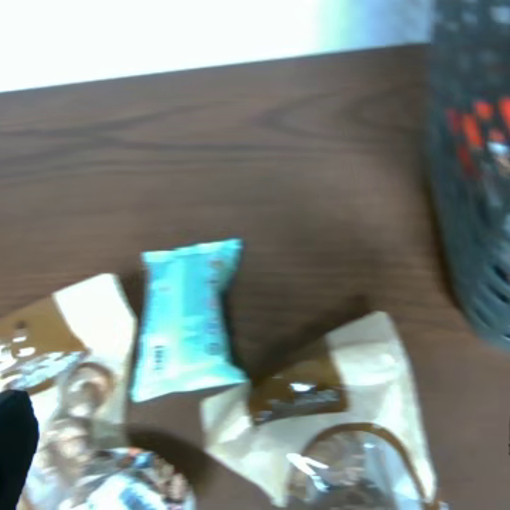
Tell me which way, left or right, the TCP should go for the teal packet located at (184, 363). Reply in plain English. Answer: Relative to the gripper, the teal packet located at (184, 363) is on the left.
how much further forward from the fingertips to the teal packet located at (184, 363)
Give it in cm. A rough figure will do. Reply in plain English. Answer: In the gripper's forward direction, the gap from the tips to the teal packet located at (184, 363) measures 20 cm.
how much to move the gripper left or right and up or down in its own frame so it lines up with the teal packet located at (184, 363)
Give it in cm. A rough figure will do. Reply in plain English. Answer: The in-plane displacement from the gripper axis to the teal packet located at (184, 363) amounts to 5 cm left and 15 cm down.
